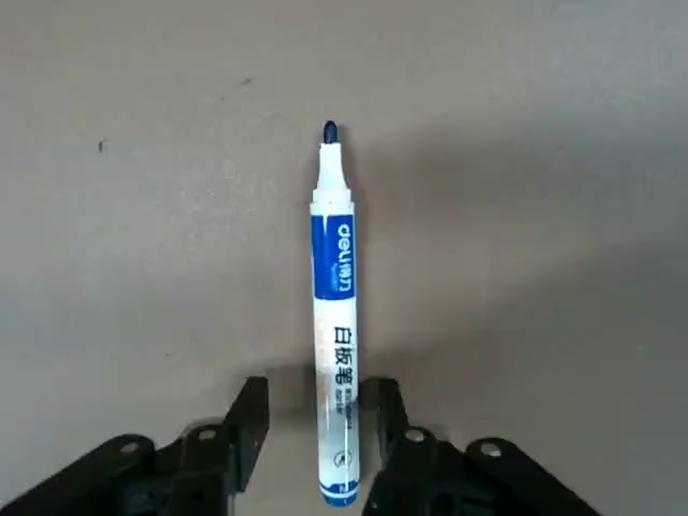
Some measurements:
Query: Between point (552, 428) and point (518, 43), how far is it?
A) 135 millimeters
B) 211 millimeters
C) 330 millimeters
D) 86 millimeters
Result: A)
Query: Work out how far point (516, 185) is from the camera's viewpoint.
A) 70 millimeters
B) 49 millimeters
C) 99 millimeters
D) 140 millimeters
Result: D)
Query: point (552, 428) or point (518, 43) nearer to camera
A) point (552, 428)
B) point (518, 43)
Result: B)
